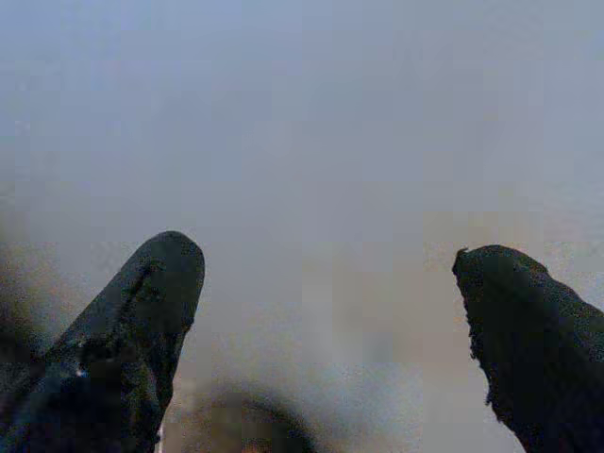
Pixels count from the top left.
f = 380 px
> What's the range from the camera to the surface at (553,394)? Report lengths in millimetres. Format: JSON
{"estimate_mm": 66}
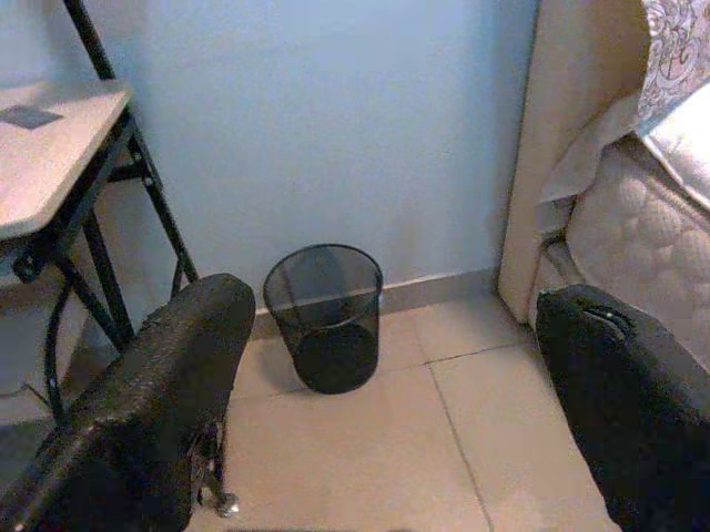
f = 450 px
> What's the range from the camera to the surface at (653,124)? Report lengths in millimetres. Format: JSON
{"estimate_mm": 634}
